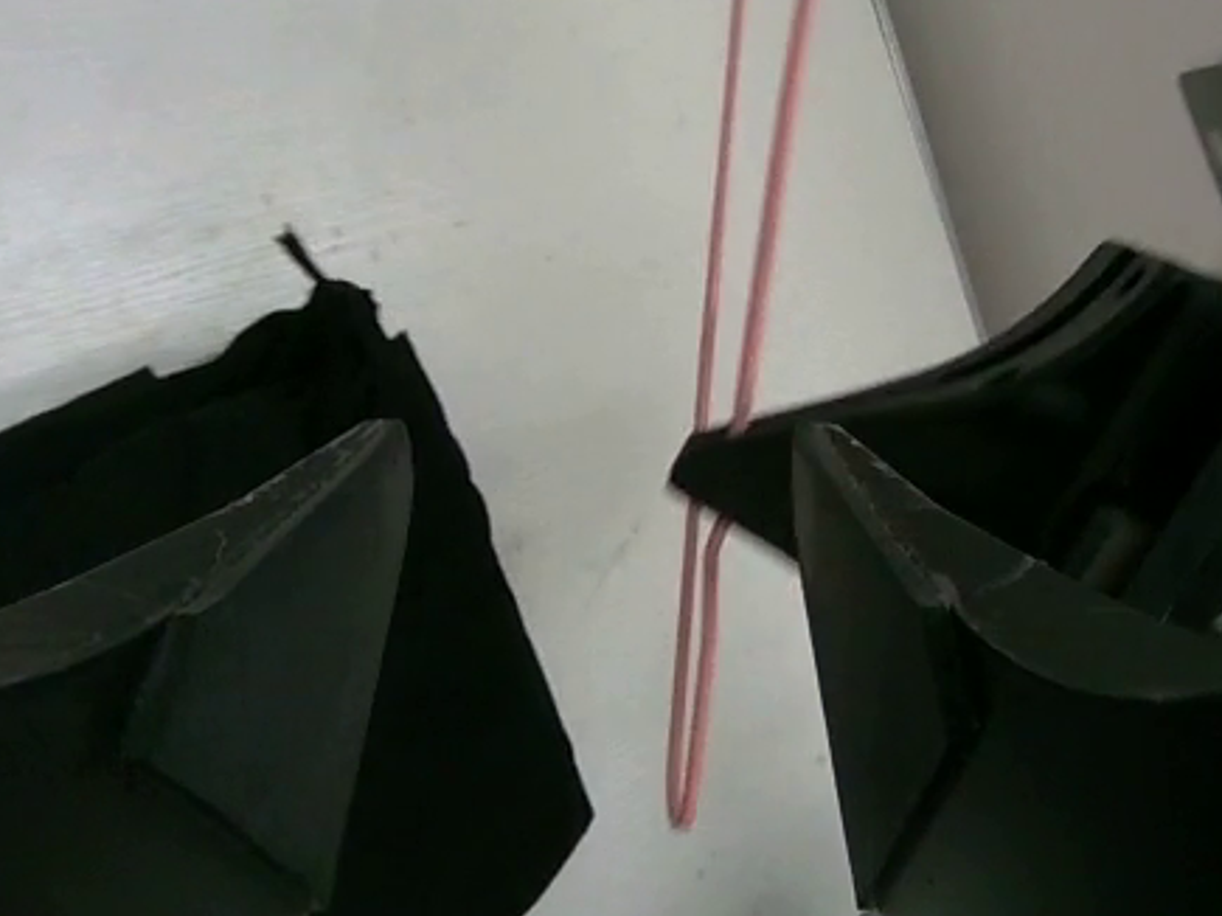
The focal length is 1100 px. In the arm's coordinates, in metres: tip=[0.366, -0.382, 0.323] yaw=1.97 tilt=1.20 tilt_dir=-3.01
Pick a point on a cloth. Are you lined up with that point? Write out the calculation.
Cloth: at (467, 816)
Spot straight below the gripper: (168, 536)
Error right in the picture: about 0.118 m
Error up in the picture: about -0.108 m
Picture right, in the arm's axes = (cos(yaw), sin(yaw)) = (cos(1.97), sin(1.97)) = (-0.389, 0.921)
Picture up, in the arm's axes = (-sin(yaw), cos(yaw)) = (-0.921, -0.389)
Move = error right * picture right + error up * picture up = 0.118 * (-0.389, 0.921) + (-0.108) * (-0.921, -0.389) = (0.054, 0.151) m
Target = tip + move = (0.366, -0.382) + (0.054, 0.151) = (0.420, -0.231) m
Distance to move = sqrt(0.054^2 + 0.151^2) = 0.160 m
Lined up (within 0.02 m)? 0.160 >= 0.02, so no
